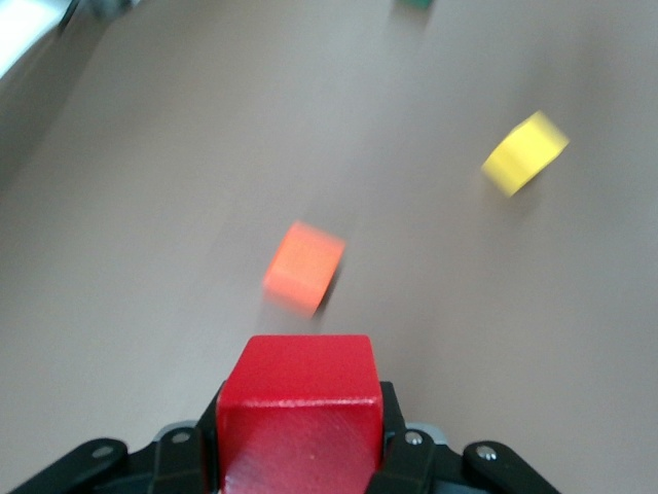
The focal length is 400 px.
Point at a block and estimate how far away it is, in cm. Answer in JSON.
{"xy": [300, 403], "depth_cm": 11.8}
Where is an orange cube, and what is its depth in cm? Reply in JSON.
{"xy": [300, 273], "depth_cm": 33.4}
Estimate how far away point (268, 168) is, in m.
0.413
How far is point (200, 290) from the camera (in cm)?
35.4
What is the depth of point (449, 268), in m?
0.404
